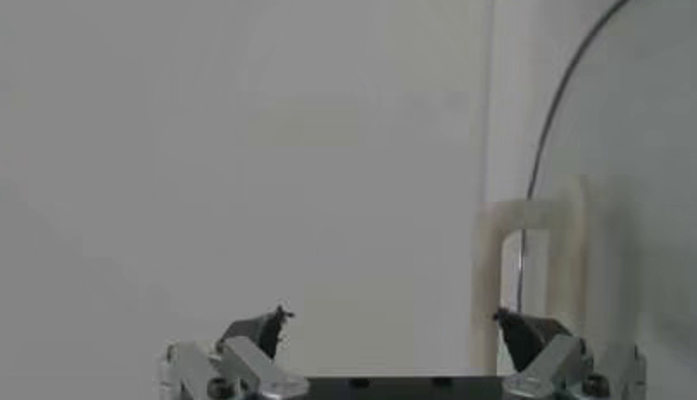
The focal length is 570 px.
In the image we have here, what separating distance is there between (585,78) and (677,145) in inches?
3.93

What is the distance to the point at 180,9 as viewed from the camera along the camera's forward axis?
50.4 cm

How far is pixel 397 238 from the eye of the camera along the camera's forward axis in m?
0.55

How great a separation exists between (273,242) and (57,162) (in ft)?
0.66

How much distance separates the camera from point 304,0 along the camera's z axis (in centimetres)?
51.6

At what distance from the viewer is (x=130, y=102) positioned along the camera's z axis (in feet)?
1.65

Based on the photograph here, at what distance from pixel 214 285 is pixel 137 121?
16.4cm

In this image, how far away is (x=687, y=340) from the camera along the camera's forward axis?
214mm

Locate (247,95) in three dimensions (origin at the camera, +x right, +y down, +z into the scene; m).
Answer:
(-0.092, -0.095, 0.517)

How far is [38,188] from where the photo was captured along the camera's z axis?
0.50 meters

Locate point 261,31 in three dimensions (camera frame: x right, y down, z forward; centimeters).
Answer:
(-7.9, -15.2, 51.4)

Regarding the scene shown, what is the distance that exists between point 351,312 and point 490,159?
0.20 metres

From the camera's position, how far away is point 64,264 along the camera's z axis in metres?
0.51

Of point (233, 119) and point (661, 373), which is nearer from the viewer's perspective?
point (661, 373)

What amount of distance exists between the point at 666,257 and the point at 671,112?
0.196 ft

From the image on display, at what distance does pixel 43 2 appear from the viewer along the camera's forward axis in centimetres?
49.0

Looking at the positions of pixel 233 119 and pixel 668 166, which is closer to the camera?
pixel 668 166

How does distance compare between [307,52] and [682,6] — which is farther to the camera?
[307,52]

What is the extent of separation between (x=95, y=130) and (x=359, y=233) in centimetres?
25.5

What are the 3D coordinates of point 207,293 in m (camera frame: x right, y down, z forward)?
(-0.131, 0.087, 0.533)

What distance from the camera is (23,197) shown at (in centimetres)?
49.7
